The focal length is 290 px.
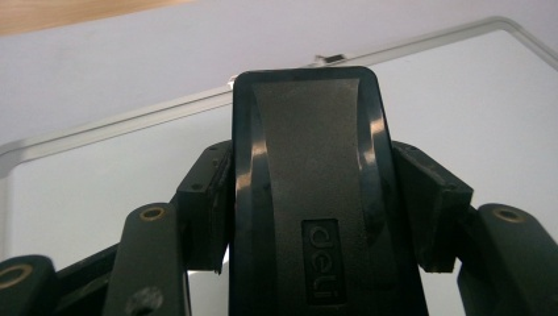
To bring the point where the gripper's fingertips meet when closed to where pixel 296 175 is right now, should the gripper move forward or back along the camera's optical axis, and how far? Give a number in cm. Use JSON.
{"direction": "back", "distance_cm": 3.0}

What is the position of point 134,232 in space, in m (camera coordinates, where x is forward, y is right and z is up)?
(0.060, -0.031, -0.016)

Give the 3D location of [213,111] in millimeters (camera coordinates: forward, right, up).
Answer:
(208, -48, 34)

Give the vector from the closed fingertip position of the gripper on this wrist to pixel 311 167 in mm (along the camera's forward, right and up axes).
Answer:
(-29, -1, -1)

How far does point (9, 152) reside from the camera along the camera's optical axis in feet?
0.59

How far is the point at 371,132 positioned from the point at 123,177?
0.16 m

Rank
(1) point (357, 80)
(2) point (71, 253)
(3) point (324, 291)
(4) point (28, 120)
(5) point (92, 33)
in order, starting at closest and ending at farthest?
1. (3) point (324, 291)
2. (1) point (357, 80)
3. (2) point (71, 253)
4. (4) point (28, 120)
5. (5) point (92, 33)

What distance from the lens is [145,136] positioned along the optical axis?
19.5 centimetres

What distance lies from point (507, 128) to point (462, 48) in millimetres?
91

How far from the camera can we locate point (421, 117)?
0.714 ft

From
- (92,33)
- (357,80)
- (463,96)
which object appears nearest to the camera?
(357,80)

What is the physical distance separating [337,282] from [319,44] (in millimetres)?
239

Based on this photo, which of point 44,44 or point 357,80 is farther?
point 44,44

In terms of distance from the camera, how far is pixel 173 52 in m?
0.25

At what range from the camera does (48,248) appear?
0.16 meters

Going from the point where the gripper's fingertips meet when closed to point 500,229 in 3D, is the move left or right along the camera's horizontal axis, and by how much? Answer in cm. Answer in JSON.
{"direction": "right", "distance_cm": 3.7}

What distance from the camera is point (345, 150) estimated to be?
8.4 centimetres

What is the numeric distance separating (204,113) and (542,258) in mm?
192

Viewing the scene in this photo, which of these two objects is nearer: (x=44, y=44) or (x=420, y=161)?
(x=420, y=161)

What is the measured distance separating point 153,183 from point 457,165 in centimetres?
20.4

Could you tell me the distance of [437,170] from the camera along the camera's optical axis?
7.4cm

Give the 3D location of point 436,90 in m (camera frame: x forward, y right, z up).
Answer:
(0.234, 0.129, 0.056)

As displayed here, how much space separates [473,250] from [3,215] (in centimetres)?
22.0

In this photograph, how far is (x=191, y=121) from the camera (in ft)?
0.67

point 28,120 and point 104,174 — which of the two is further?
point 28,120

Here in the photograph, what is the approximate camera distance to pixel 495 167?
20.0 cm

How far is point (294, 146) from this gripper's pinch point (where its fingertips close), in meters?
0.03
